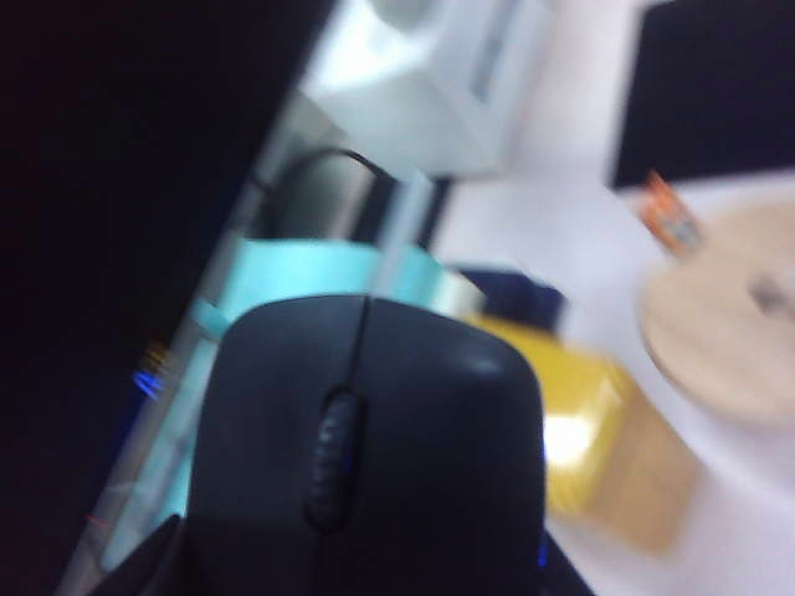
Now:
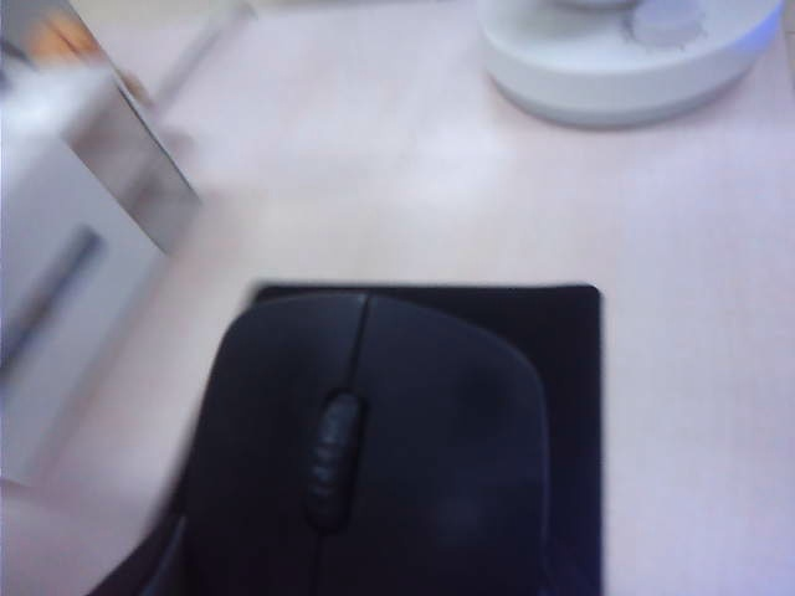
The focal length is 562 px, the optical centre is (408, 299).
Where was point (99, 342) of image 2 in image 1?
[533, 84]
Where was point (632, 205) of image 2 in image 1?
out of view
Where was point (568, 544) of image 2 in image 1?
on the gripper
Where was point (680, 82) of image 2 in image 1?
out of view
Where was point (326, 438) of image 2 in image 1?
on the gripper
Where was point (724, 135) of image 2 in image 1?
out of view
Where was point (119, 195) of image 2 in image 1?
out of view
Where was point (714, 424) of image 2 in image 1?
out of view
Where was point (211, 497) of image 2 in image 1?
on the gripper
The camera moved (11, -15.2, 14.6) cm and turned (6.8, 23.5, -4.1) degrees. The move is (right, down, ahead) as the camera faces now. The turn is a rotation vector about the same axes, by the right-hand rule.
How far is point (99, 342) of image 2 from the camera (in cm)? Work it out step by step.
In image 1: (533, 84)
Lens distortion: small
Corrected for the turn = (533, 84) rotated by (-6.8, -23.5, 4.1) degrees = (311, 161)
Shift in x = 311 − 99 = 212 px
Pixels from centre = 311 − 408 = -97 px
Depth = (focal length × move right − pixels from centre × move ahead) ÷ shift = (562 × 11 − (-97) × 14.6) ÷ 212 = (6182 − (-1416.2)) ÷ 212 = 7598.2 ÷ 212 = 35.8 cm
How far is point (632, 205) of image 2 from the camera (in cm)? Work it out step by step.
In image 1: out of view, so can't triangulate
Depth ≈ 33.7 cm
